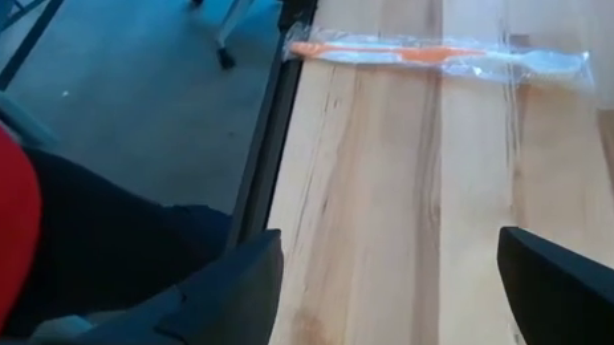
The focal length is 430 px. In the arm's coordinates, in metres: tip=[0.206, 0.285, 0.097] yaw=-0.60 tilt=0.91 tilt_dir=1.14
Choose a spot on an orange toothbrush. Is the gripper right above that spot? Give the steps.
Orange toothbrush: at (435, 56)
Where the gripper would land: (427, 324)
Error right in the image ≈ 0.018 m
Error up in the image ≈ 0.161 m
Image right, in the arm's axes = (cos(yaw), sin(yaw)) = (cos(-0.60), sin(-0.60)) = (0.825, -0.565)
Image up, in the arm's axes = (-sin(yaw), cos(yaw)) = (0.565, 0.825)
Move = error right × image right + error up × image up = 0.018 × (0.825, -0.565) + 0.161 × (0.565, 0.825) = (0.106, 0.123) m
Goal = tip + move = (0.206, 0.285) + (0.106, 0.123) = (0.312, 0.408) m
Distance to move = √(0.106² + 0.123²) = 0.162 m
Lined up (within 0.02 m)? 0.162 ≥ 0.02, so no
